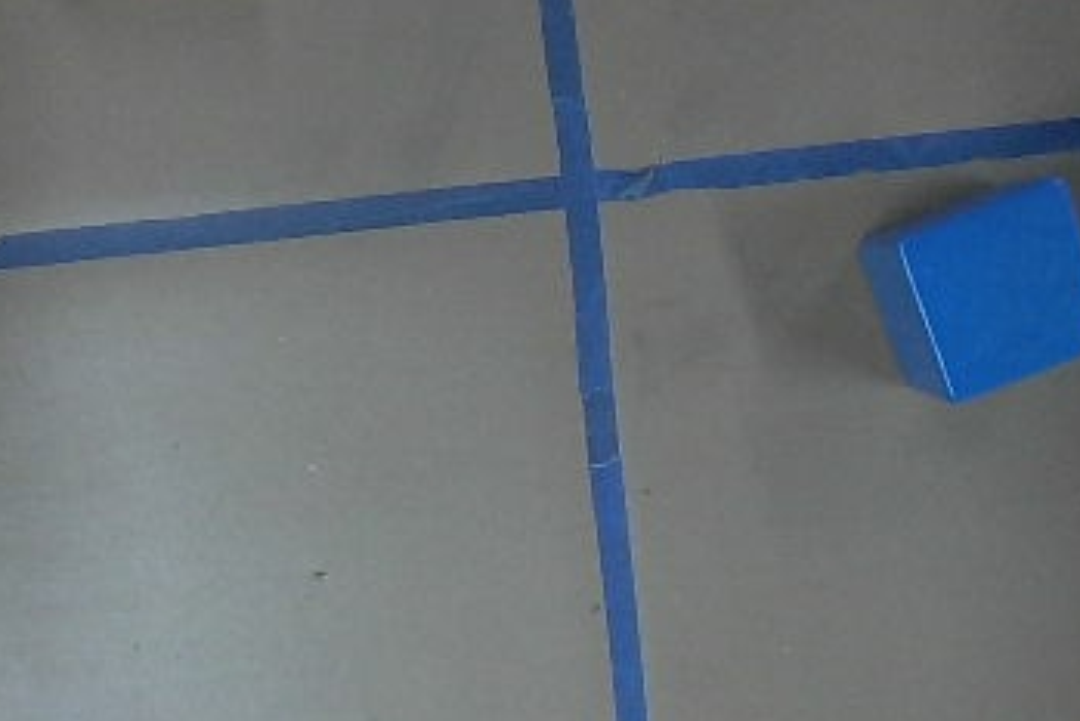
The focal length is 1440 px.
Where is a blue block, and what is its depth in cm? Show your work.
Pixel: (991, 295)
Edge pixels: (960, 211), (1019, 380)
Apparent size = √((1019 − 960)² + (380 − 211)²) = 179 px
Real size ≈ 5.0 cm
Depth = focal length × real size ÷ apparent size = 1440 × 5.0 ÷ 179 = 40.2 cm
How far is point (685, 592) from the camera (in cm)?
46.0
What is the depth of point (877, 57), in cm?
43.2
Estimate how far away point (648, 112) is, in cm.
43.3
